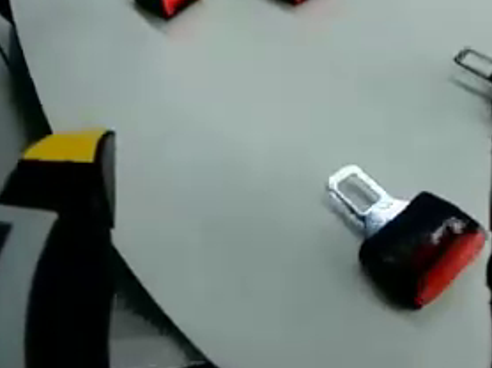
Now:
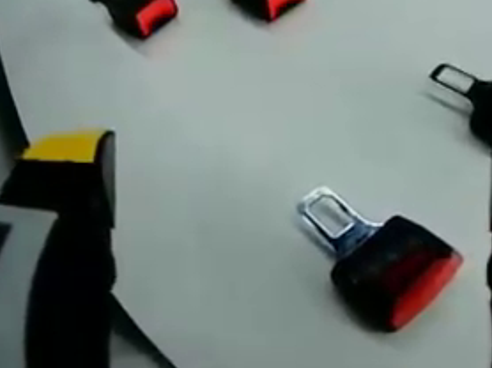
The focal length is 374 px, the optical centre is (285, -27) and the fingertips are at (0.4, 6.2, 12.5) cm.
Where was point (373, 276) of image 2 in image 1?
[399, 253]
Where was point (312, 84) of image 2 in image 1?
[338, 66]
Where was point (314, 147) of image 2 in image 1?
[340, 128]
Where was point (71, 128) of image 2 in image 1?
[75, 125]
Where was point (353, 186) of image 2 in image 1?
[379, 164]
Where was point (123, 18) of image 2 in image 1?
out of view
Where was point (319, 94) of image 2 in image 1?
[345, 77]
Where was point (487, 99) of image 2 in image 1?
out of view
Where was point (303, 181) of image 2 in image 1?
[329, 162]
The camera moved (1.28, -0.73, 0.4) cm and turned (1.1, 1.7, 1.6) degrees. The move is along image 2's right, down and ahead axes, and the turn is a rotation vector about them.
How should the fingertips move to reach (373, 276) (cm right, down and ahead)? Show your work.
Same point in image 1: (399, 253)
Lens distortion: too large to triangulate
Depth by eye ~ 11.4 cm
Right of the camera ~ 3.6 cm
Down from the camera ~ 12.5 cm
From the fingertips = (right, down, depth) - fingertips = (3.6, 12.5, 11.4) - (0.4, 6.2, 12.5) = (3.2, 6.3, -1.1) cm
Between the fingers? no
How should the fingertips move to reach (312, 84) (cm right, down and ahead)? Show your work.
Same point in image 1: (338, 66)
Lens distortion: small
Without the rotation = (338, 66) rotated by (-1.1, -1.7, -1.6) degrees = (330, 72)
Parallax in x = 330 - 312 = 18 px
Pixels from centre = 330 - 285 = 45 px
Depth = (focal length * move right - pixels from centre * move ahead) / parallax = (374 * 1.28 - 45 * 0.4) / 18 = (478.72 - 18) / 18 = 460.72 / 18 = 25.6 cm
Right of the camera ~ 1.9 cm
Down from the camera ~ 7.8 cm
From the fingertips = (right, down, depth) - fingertips = (1.9, 7.8, 25.6) - (0.4, 6.2, 12.5) = (1.5, 1.6, 13.1) cm
Between the fingers? no
